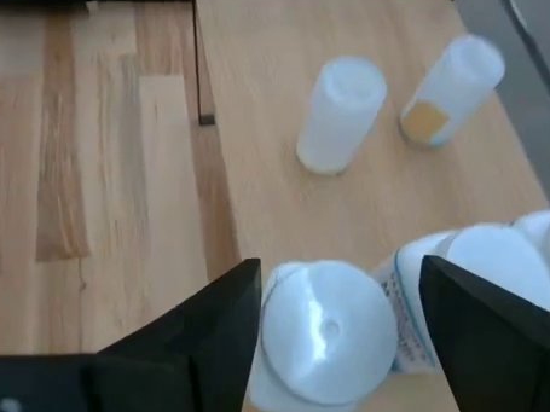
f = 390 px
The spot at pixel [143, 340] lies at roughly 6.4 cm from the camera.
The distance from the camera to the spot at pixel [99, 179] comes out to 36.4 cm.
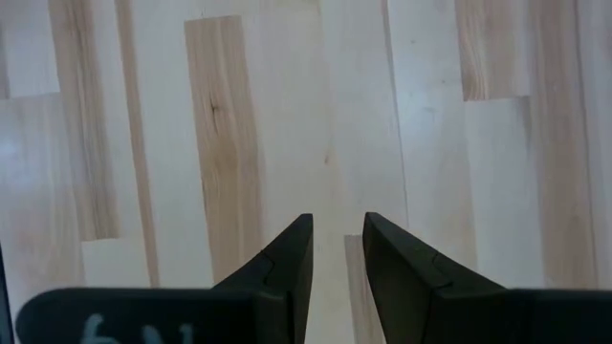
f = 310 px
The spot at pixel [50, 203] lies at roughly 20.9 cm from the camera.
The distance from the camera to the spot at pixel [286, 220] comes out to 20.9 cm.
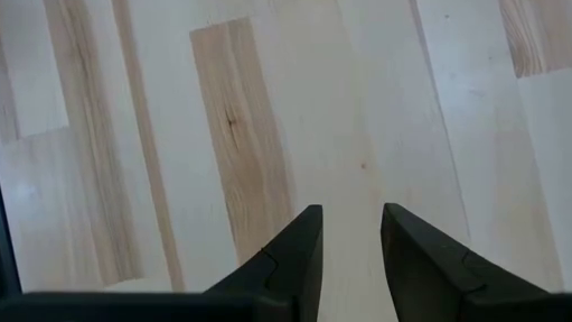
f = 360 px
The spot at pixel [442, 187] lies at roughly 19.9 cm from the camera.
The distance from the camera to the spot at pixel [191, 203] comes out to 22.5 cm.
